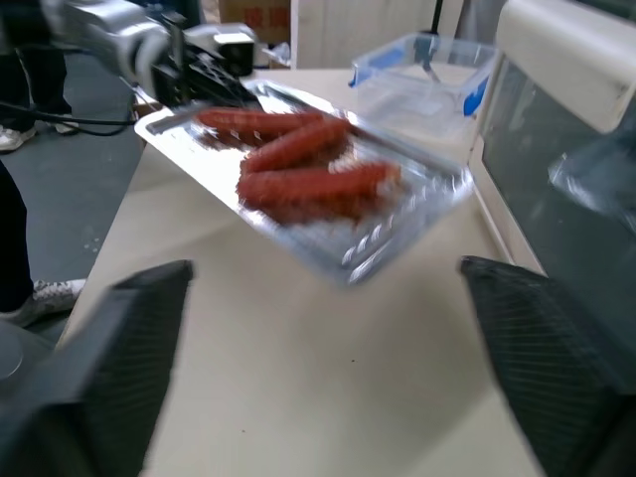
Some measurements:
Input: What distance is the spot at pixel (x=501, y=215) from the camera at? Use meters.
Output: 0.306
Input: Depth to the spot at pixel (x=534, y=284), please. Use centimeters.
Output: 7.6
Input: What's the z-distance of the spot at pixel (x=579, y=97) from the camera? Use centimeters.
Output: 16.4
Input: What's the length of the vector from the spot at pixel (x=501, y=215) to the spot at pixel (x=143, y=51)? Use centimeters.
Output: 32.5
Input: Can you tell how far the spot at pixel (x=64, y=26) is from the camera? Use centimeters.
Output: 35.8
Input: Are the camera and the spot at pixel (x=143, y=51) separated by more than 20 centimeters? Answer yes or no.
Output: yes
